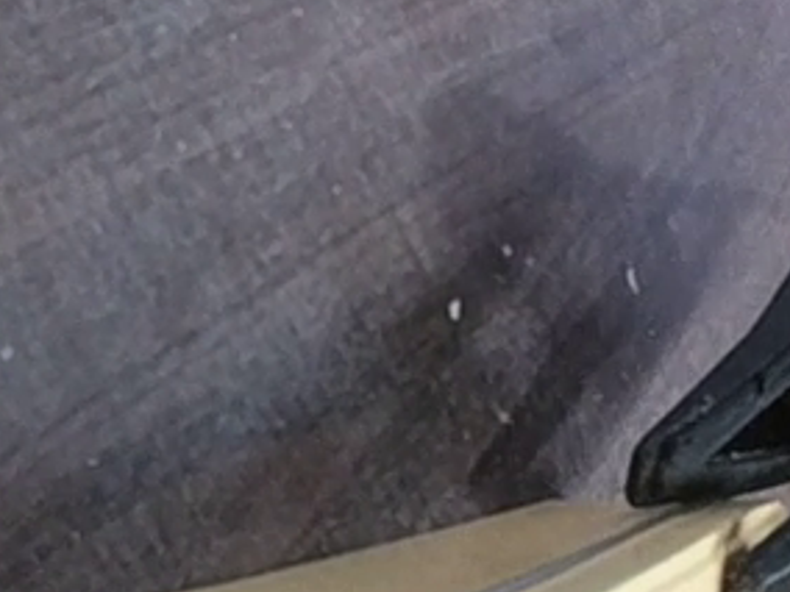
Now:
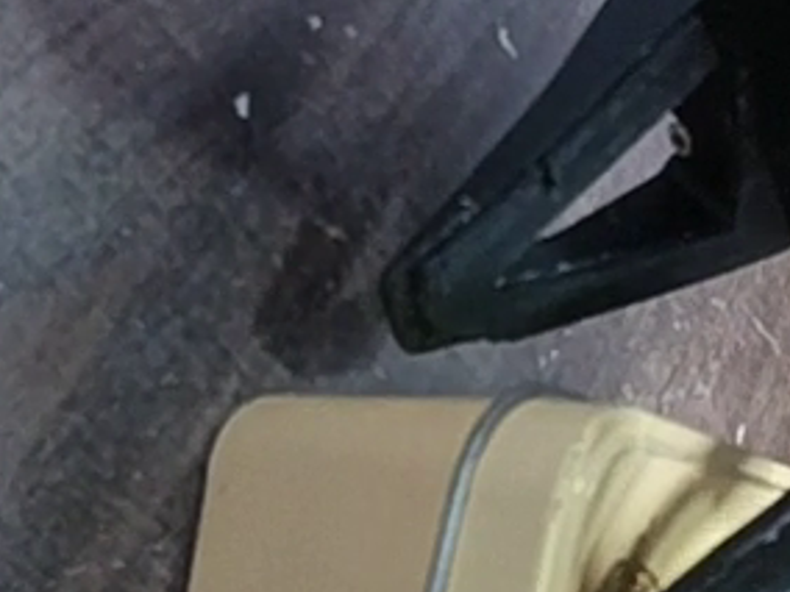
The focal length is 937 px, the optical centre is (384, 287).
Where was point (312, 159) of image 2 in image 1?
[496, 359]
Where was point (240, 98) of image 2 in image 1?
[453, 304]
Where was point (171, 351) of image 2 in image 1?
[388, 493]
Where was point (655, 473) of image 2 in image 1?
moved
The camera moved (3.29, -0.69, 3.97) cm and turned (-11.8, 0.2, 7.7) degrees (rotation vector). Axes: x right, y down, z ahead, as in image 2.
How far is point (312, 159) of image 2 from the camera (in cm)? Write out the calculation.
In image 1: (496, 359)
Lens distortion: small
Corrected for the turn = (496, 359) rotated by (11.8, -0.2, -7.7) degrees = (489, 150)
Parallax in x = 489 - 312 = 177 px
Pixels from centre = 489 - 384 = 105 px
Depth = (focal length * move right - pixels from centre * move ahead) / parallax = (937 * 3.29 - 105 * 3.97) / 177 = (3082.73 - 416.85) / 177 = 2665.88 / 177 = 15.1 cm
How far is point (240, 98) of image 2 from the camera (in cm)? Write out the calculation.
In image 1: (453, 304)
Lens distortion: small
Corrected for the turn = (453, 304) rotated by (11.8, -0.2, -7.7) degrees = (440, 100)
Parallax in x = 440 - 240 = 200 px
Pixels from centre = 440 - 384 = 56 px
Depth = (focal length * move right - pixels from centre * move ahead) / parallax = (937 * 3.29 - 56 * 3.97) / 200 = (3082.73 - 222.32) / 200 = 2860.41 / 200 = 14.3 cm
